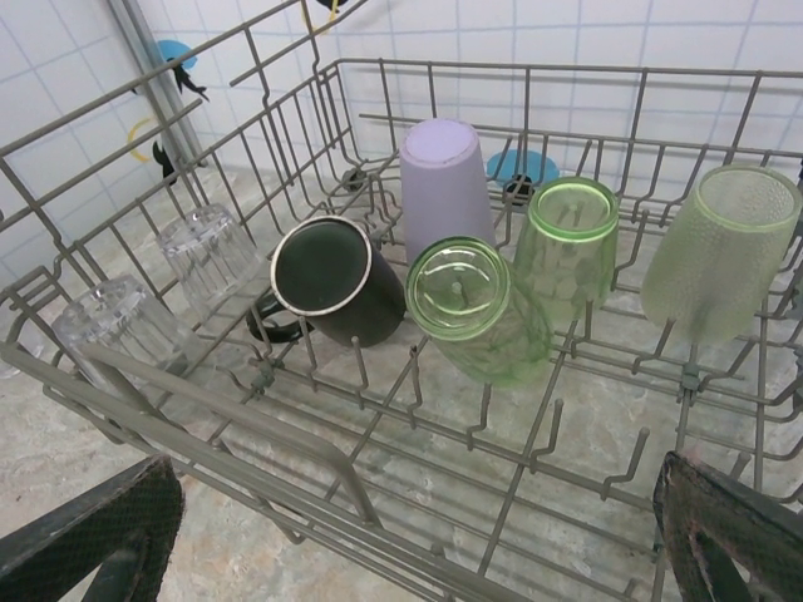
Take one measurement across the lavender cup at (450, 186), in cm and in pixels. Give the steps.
Real size ≈ 6.6 cm
Edges: (402, 193), (485, 182)
Size in the image = √((485 − 402)² + (193 − 182)²) = 84 px
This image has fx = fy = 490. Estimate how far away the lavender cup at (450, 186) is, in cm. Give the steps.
Distance from the camera = focal length × real size ÷ size in the image = 490 × 6.6 ÷ 84 = 38.5 cm
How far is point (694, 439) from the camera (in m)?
0.349
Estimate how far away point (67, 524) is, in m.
0.066
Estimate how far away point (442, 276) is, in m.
0.277
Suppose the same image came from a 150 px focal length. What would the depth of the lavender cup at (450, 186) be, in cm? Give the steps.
Distance from the camera = focal length × real size ÷ size in the image = 150 × 6.6 ÷ 84 = 11.8 cm
